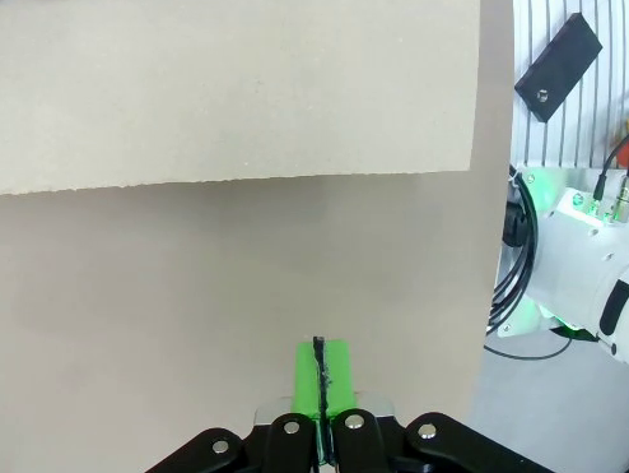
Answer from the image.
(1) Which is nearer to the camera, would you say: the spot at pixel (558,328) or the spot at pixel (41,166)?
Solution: the spot at pixel (41,166)
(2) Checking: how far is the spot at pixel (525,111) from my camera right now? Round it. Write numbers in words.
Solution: fifty-two centimetres
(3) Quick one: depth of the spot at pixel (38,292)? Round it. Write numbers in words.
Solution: thirty-five centimetres
